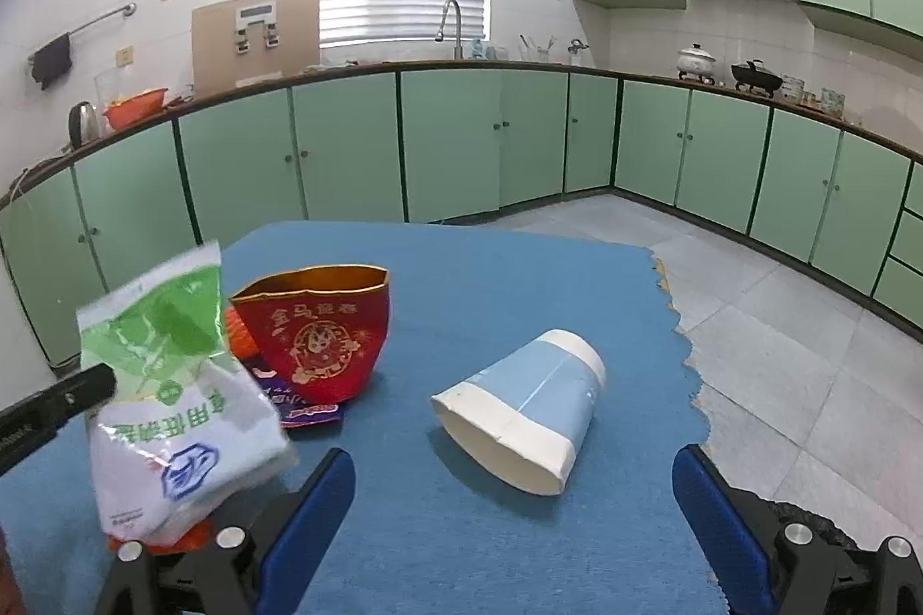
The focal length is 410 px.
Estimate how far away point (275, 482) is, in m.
0.190
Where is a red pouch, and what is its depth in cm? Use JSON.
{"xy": [320, 340], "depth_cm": 23.2}
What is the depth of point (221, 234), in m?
1.210
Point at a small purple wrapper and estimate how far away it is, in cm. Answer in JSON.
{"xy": [307, 410], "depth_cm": 22.9}
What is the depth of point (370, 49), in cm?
160.6
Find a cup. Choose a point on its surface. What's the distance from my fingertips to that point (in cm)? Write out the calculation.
Where the fingertips would meet: pixel (517, 447), depth ≈ 12.9 cm
Cup: pixel (521, 413), depth ≈ 19.1 cm
Ahead = object depth − fingertip depth = 19.1 − 12.9 = 6.2 cm
Right of the fingertips ≈ 0.2 cm
Down from the fingertips ≈ 0.1 cm
Total distance = √(ahead² + right² + down²) = √(6.2² + 0.2² + 0.1²) = 6.2 cm
